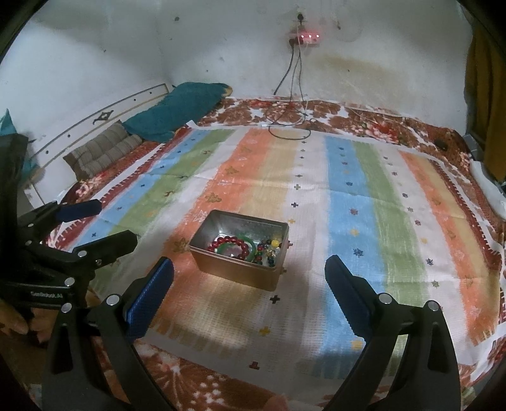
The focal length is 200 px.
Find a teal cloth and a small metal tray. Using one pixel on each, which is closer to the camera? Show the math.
Teal cloth: at (190, 100), depth ≈ 92.5 cm
Small metal tray: at (218, 223), depth ≈ 36.2 cm
Depths: 36.2 < 92.5
Closer to the camera: small metal tray
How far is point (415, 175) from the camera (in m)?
0.504
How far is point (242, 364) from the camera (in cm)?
19.2
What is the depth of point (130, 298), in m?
0.069
